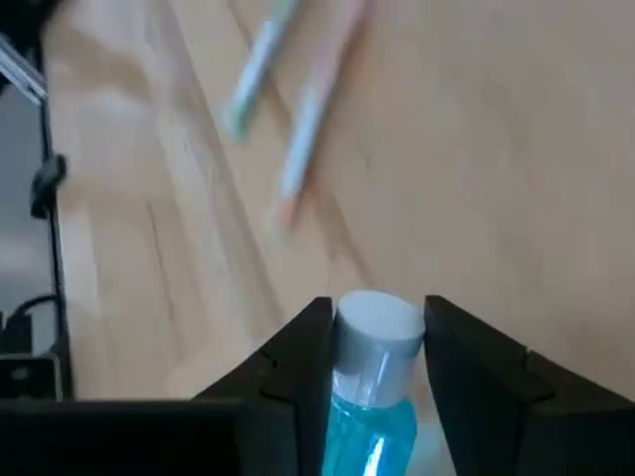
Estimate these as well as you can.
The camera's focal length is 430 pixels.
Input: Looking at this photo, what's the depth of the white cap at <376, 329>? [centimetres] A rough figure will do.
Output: 10 cm
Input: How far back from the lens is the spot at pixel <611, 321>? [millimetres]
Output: 119 mm
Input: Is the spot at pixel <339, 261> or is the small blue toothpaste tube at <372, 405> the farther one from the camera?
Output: the spot at pixel <339, 261>
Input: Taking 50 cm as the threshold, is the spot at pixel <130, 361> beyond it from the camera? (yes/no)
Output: no
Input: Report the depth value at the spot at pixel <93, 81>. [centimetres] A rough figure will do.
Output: 38 cm
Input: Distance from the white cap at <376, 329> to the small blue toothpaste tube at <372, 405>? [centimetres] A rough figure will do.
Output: 2 cm
